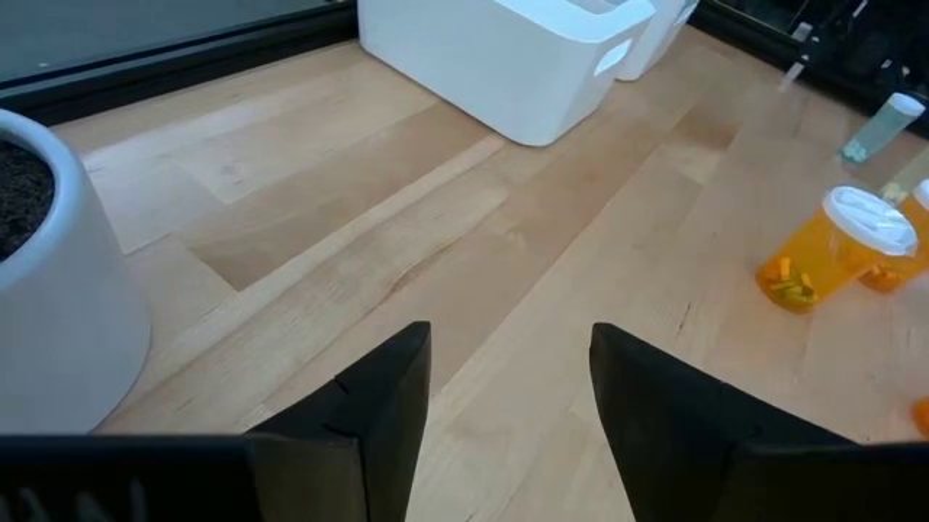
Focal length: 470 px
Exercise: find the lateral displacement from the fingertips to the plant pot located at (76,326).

Left 12.0 centimetres.

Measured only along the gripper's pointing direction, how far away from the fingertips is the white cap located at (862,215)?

14.0 centimetres.

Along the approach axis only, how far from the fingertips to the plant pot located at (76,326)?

1.9 centimetres.

